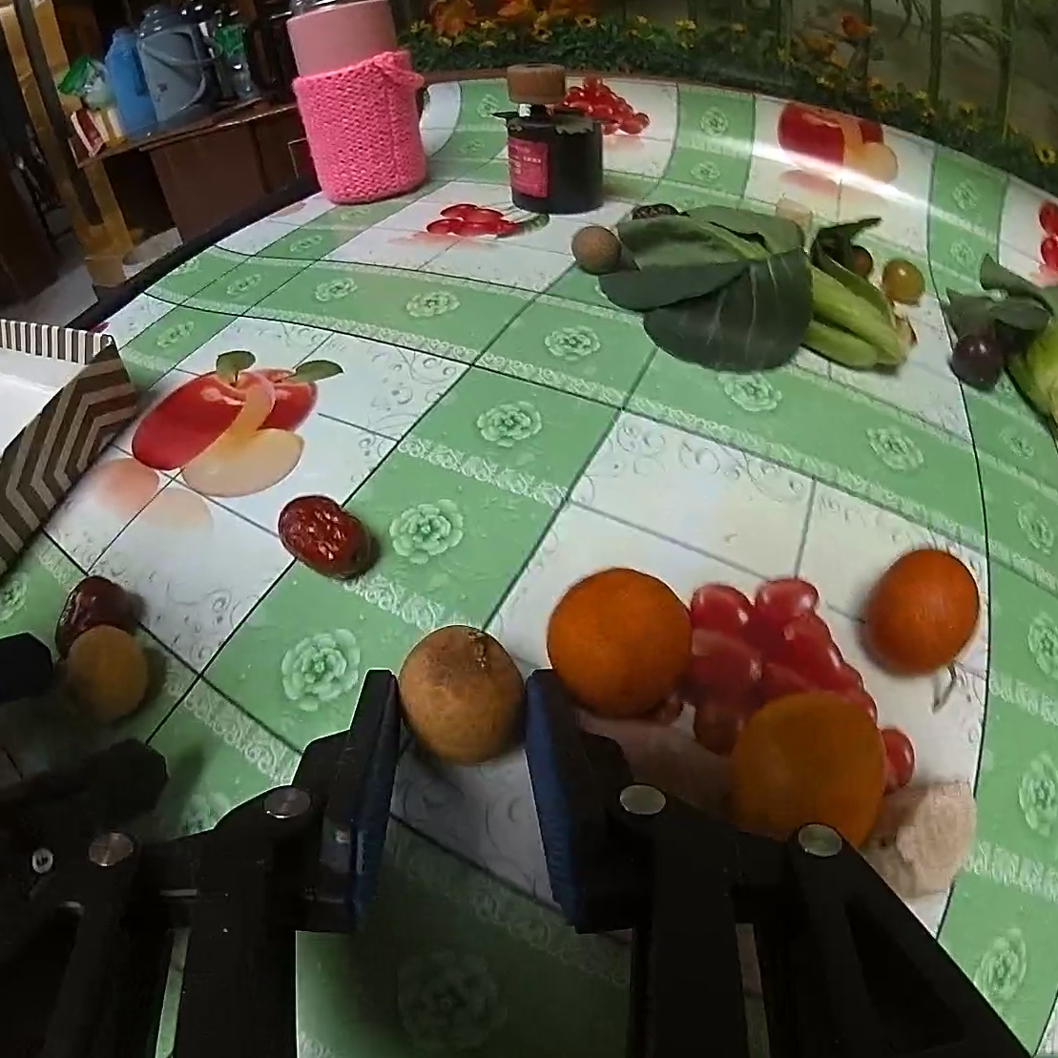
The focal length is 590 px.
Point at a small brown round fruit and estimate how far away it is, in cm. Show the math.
Position in the image: (461, 696)
Edges: (439, 629), (488, 761)
Apparent size = √((488 - 439)² + (761 - 629)²) = 141 px
Real size ≈ 2.8 cm
Depth = focal length · real size / apparent size = 590 · 2.8 / 141 = 11.7 cm
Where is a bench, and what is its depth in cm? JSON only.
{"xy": [542, 475], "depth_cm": 17.2}
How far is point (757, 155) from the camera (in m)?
0.31
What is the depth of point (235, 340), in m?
0.25
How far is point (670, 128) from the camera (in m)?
0.34
